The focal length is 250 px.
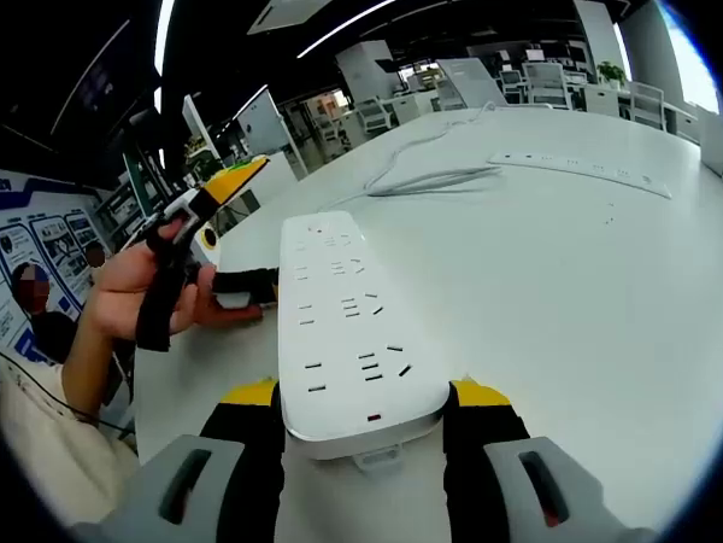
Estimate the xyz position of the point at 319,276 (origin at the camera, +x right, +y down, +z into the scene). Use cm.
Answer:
(-2.7, 0.3, 16.2)

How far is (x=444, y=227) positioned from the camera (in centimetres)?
23.4

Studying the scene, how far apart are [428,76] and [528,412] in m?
6.53

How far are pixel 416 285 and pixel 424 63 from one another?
6.59 m

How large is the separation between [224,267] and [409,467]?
377 mm

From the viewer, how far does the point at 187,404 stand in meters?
0.17

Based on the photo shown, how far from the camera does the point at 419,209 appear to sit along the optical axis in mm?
277

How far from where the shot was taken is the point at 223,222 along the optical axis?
5.692 feet

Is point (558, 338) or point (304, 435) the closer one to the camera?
point (304, 435)

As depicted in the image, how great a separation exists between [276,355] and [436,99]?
3.91 metres

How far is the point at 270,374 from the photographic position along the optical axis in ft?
0.56

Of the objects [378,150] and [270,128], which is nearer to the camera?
[378,150]

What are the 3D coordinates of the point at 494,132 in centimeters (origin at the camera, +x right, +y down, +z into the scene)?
(28.8, -30.2, 43.6)

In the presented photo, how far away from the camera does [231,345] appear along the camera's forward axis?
213 mm

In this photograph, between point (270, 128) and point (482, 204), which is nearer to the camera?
point (482, 204)

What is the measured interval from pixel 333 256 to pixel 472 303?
103 mm

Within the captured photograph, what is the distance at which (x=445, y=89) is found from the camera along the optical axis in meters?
2.39

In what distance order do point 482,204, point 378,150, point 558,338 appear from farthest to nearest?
point 378,150
point 482,204
point 558,338

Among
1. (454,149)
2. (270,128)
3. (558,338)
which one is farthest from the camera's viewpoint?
(270,128)

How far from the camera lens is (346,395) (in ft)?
0.29

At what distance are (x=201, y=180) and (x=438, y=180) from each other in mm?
3169

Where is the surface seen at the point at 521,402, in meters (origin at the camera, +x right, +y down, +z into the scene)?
(0.081, 0.067, 0.098)

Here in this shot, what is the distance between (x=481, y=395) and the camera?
80 mm
